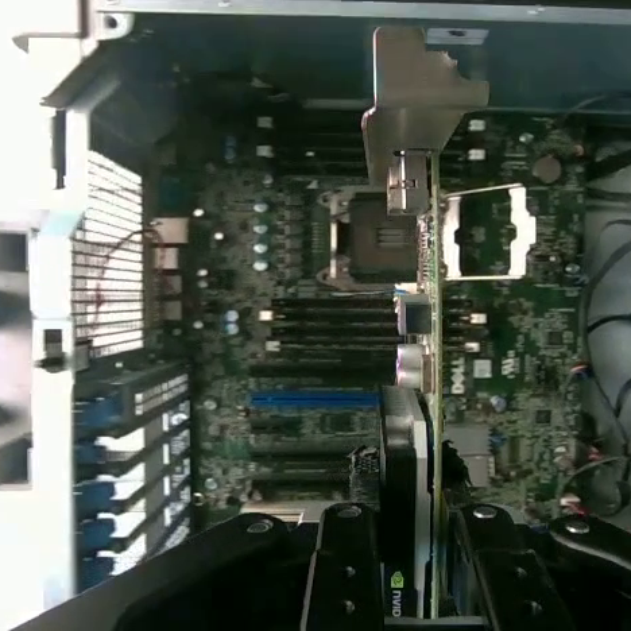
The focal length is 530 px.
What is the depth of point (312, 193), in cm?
38.2
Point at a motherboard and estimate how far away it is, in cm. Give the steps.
Location: (290, 273)
Endpoints: (162, 304), (577, 304)
Size in the image = 577 - 162 = 415 px
Real size ≈ 29.7 cm
Distance from the camera = focal length × real size / size in the image = 530 × 29.7 / 415 = 37.9 cm
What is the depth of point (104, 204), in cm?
29.1
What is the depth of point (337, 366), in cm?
38.5
